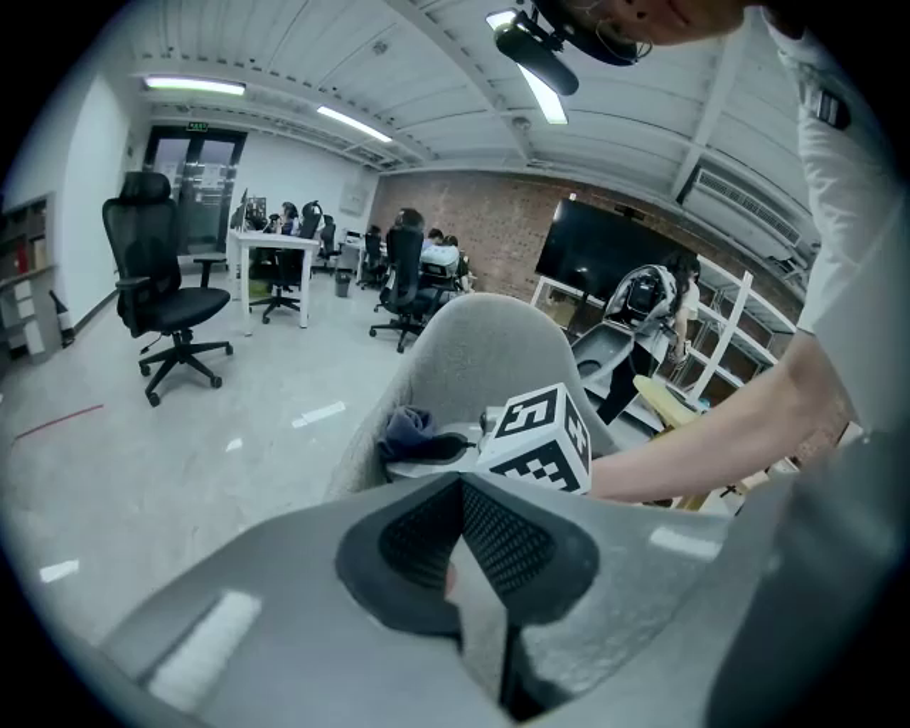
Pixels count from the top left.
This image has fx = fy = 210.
> How much length does the cloth near column 413, row 428 have? Tell me briefly.
Probably 6.1 centimetres.
> The cloth near column 413, row 428 width? Tell me briefly.
About 4.3 centimetres.
